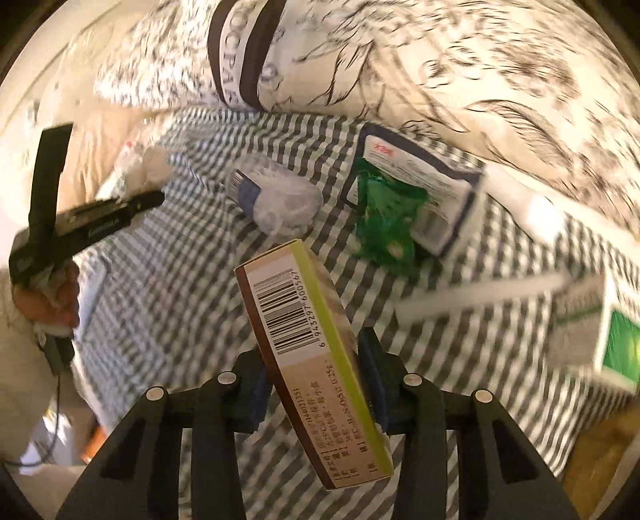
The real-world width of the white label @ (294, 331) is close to 20 mm.
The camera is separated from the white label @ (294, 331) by 85 mm.
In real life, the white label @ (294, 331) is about 38 mm long.
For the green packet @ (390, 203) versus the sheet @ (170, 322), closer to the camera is the green packet.
